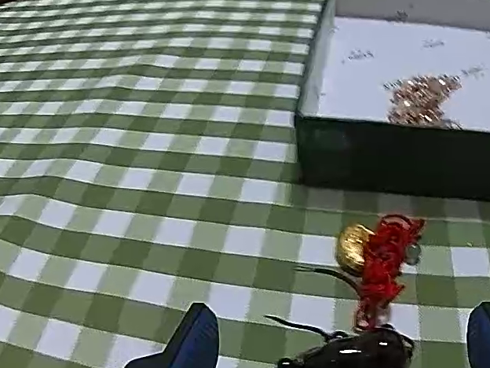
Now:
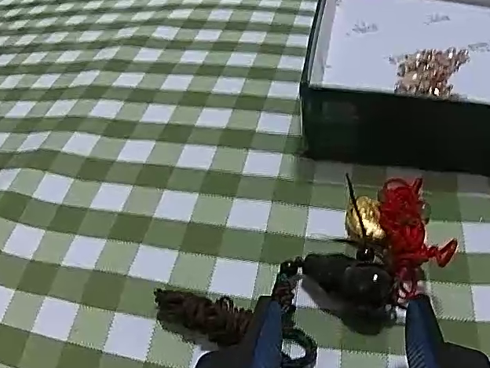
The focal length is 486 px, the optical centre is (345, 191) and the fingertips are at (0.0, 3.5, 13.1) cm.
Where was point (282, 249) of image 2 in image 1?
[275, 274]
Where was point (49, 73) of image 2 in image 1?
[53, 100]
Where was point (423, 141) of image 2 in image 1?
[414, 168]
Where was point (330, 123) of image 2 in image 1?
[323, 151]
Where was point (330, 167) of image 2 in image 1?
[322, 194]
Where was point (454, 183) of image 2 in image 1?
[443, 208]
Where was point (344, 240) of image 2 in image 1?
[334, 266]
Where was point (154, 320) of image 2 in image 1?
[153, 342]
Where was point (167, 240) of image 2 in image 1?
[165, 265]
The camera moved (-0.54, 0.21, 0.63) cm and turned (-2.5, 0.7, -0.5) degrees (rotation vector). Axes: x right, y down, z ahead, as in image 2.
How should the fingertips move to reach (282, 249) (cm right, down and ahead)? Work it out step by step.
Same point in image 1: (275, 274)
Lens distortion: small
Without the rotation = (275, 274) rotated by (2.5, -0.7, 0.5) degrees = (269, 252)
Shift in x = 269 - 282 = -13 px
Pixels from centre = 269 - 345 = -76 px
Depth = (focal length * move right - pixels from centre * move ahead) / shift = (486 * (-0.54) - (-76) * 0.63) / (-13) = (-262.44 - (-47.88)) / (-13) = -214.56 / (-13) = 16.5 cm
Right of the camera = (x - centre x) * depth / focal length = (282 - 345) * 16.5 / 486 = -2.1 cm
Down from the camera = (y - centre y) * depth / focal length = (249 - 191) * 16.5 / 486 = 2.0 cm
Offset = (right, down, depth) - fingertips = (-2.1, 2.0, 16.5) - (0.0, 3.5, 13.1) = (-2.1, -1.5, 3.4) cm
If I closed now, would that point be between the fingertips? no
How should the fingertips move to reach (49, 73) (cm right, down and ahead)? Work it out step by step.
Same point in image 1: (53, 100)
Lens distortion: too large to triangulate
Estimated depth: about 24.8 cm
Right of the camera: about -17.9 cm
Down from the camera: about -7.1 cm
Offset = (right, down, depth) - fingertips = (-17.9, -7.1, 24.8) - (0.0, 3.5, 13.1) = (-17.9, -10.6, 11.7) cm
If I closed now, would that point be between the fingertips? no
